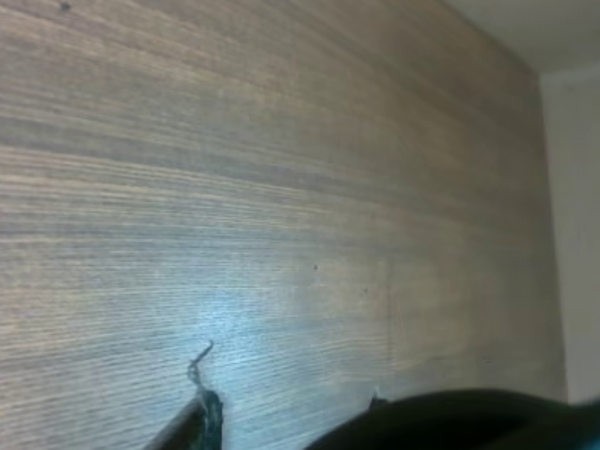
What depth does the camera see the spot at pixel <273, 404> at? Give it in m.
0.322 meters
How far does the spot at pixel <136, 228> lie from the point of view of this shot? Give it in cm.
26.7 centimeters
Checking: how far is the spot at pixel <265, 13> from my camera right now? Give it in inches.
14.1 inches
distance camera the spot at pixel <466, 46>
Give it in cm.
60.0 centimeters
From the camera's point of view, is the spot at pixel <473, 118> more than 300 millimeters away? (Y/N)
Y
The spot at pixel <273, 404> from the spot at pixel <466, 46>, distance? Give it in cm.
48.4 centimeters
